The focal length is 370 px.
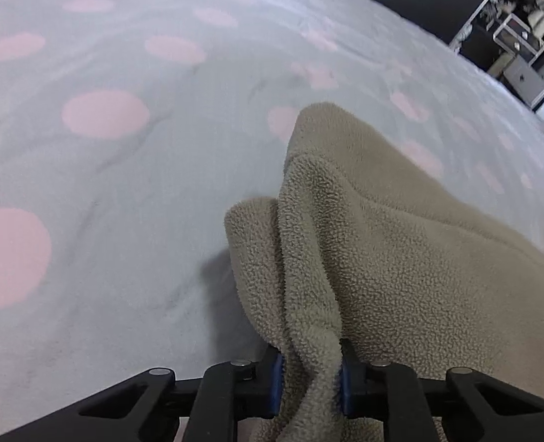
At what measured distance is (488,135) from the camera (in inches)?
26.63

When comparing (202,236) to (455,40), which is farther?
(455,40)

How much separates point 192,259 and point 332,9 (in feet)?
2.468

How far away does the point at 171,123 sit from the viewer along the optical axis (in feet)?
0.982

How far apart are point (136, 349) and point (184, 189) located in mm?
121

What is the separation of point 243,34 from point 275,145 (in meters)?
0.240

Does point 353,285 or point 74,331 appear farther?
point 74,331

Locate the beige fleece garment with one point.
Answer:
(436, 274)

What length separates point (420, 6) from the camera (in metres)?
1.811

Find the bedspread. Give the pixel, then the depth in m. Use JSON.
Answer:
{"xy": [111, 175], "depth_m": 0.242}

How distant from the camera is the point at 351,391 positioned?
91mm

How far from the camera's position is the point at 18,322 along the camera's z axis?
0.158 meters

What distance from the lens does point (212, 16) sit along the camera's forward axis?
475 mm

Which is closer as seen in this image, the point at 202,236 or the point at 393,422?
the point at 393,422

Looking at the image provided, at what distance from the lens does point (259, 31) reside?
1.637ft

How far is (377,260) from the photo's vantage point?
14.7 centimetres

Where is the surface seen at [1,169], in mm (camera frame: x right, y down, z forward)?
(-189, -41, 207)

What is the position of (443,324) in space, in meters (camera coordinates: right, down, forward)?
(0.070, 0.042, 0.137)

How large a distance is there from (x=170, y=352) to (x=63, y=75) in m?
0.270
